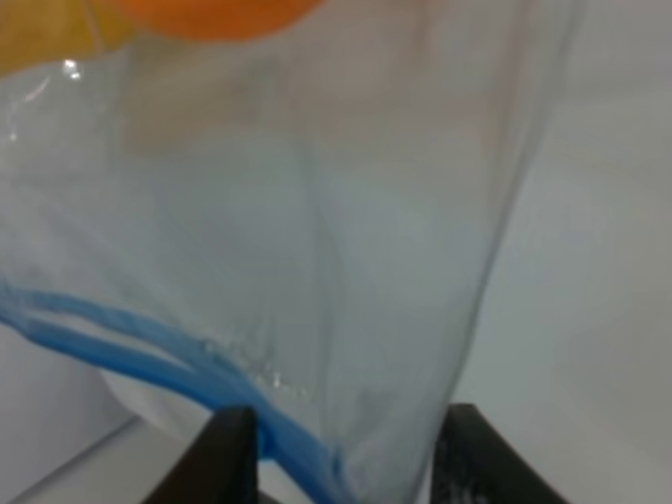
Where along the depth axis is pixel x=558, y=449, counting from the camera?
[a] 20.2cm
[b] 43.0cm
[a]

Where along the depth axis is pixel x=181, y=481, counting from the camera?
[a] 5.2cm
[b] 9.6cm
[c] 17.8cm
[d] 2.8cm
[b]

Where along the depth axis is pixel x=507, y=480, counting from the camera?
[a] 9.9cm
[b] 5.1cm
[a]

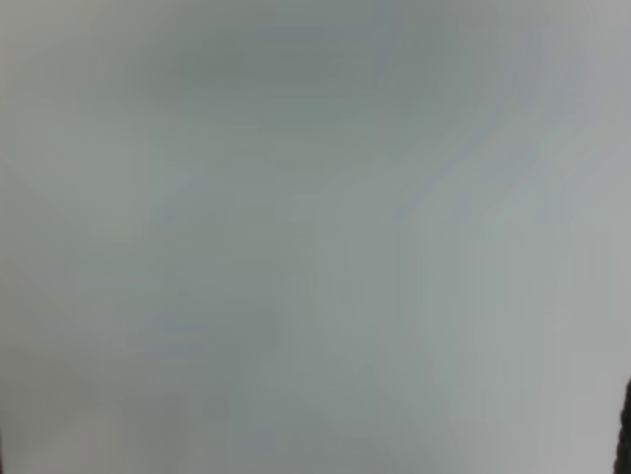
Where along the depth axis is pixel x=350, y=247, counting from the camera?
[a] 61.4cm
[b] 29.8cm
[b]

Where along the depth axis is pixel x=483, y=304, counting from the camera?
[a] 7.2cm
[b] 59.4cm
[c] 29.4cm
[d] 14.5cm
[c]

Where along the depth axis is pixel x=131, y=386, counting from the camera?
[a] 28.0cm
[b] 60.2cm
[a]

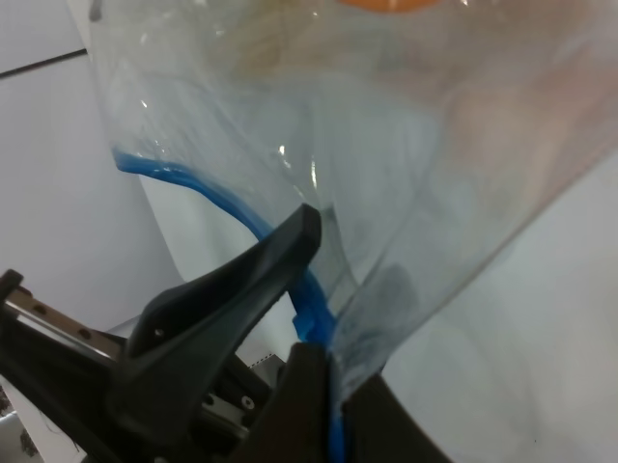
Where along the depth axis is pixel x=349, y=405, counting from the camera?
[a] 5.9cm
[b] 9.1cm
[b]

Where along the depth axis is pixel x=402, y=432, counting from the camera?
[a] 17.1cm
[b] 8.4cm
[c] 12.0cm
[b]

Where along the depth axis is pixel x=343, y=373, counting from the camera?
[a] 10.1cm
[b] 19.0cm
[a]

